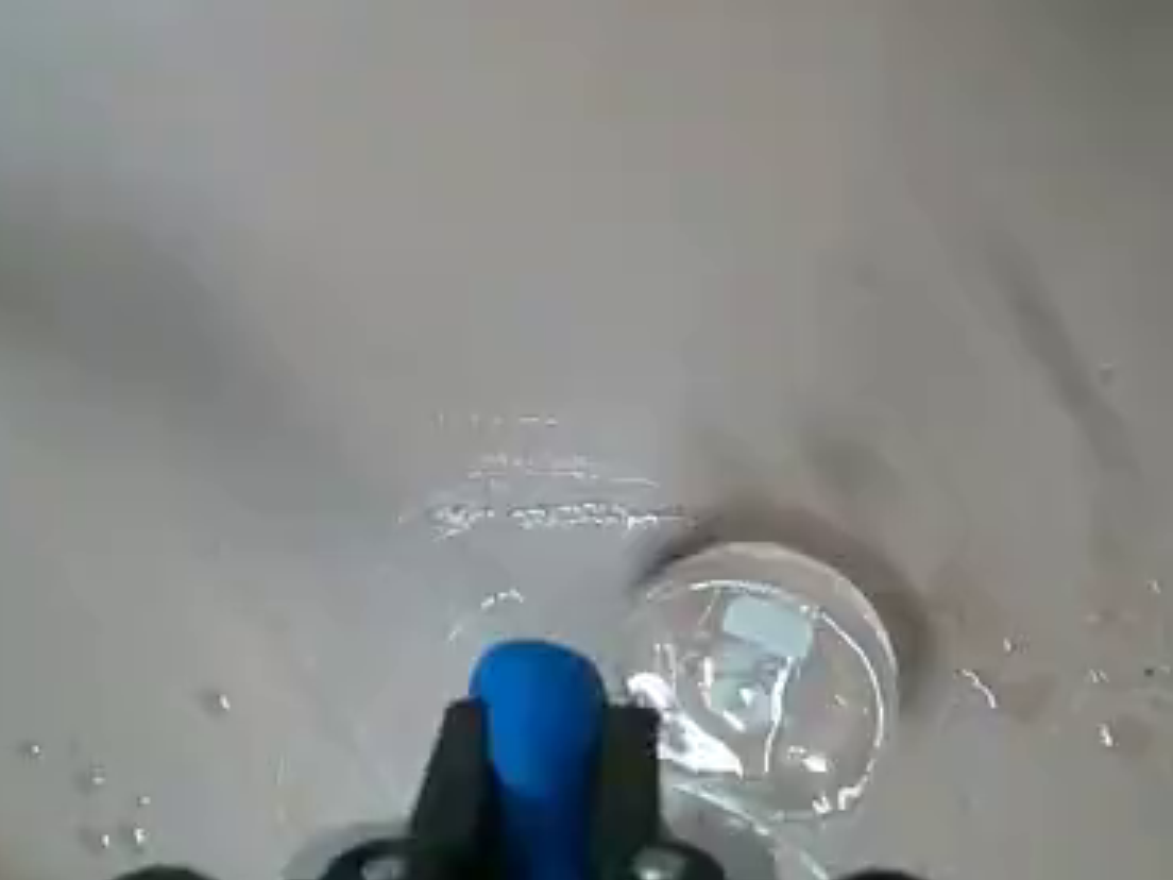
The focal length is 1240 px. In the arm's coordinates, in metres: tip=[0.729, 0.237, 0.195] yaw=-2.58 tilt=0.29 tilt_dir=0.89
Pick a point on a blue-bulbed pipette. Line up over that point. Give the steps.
Blue-bulbed pipette: pixel (533, 789)
Going straight down, the gripper lands at: (786, 393)
Offset right in the picture ~ 0.004 m
Offset up in the picture ~ 0.009 m (as if seen from straight overhead; perspective puts the point's pixel below the landing spot)
Picture right, in the arm's axes = (cos(yaw), sin(yaw)) = (cos(-2.58), sin(-2.58)) = (-0.846, -0.533)
Picture up, in the arm's axes = (-sin(yaw), cos(yaw)) = (0.533, -0.846)
Move = offset right * picture right + offset up * picture up = 0.004 * (-0.846, -0.533) + 0.009 * (0.533, -0.846) = (0.001, -0.010) m
Target = tip + move = (0.729, 0.237) + (0.001, -0.010) = (0.730, 0.227) m
Length of the move = sqrt(0.001**2 + (-0.010)**2) = 0.010 m
Lined up before the move (within 0.02 m)? 0.010 < 0.02, so yes
